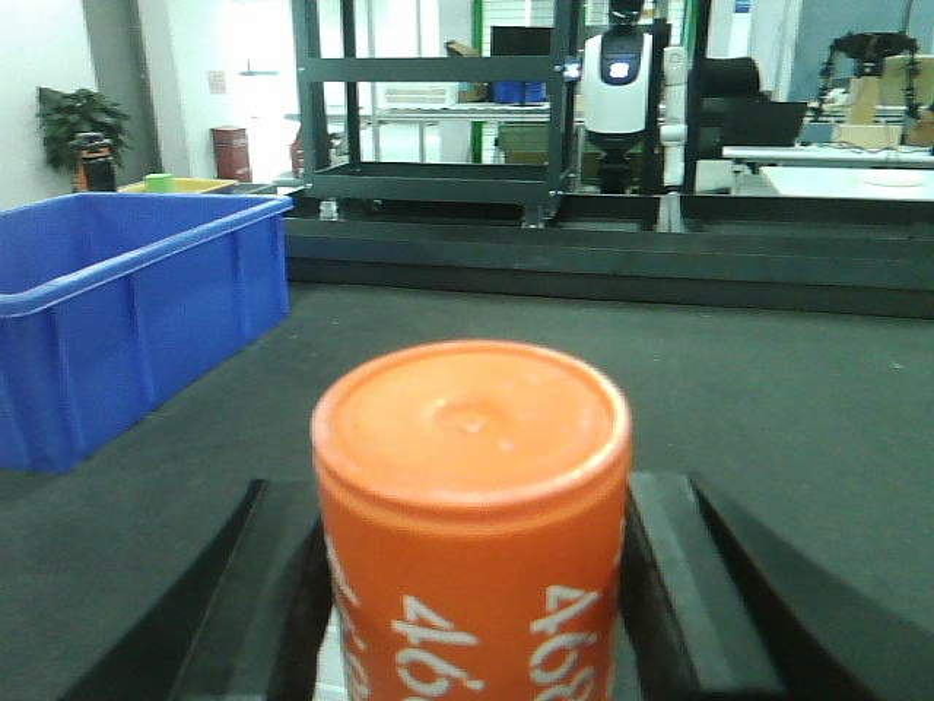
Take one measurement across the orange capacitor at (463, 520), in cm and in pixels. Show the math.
Real size ≈ 4.0 cm
Opposite edges: (323, 520), (623, 520)
Apparent size = 623 - 323 = 300 px
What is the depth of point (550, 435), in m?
0.10
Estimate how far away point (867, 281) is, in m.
0.98
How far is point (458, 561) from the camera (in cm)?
8.5
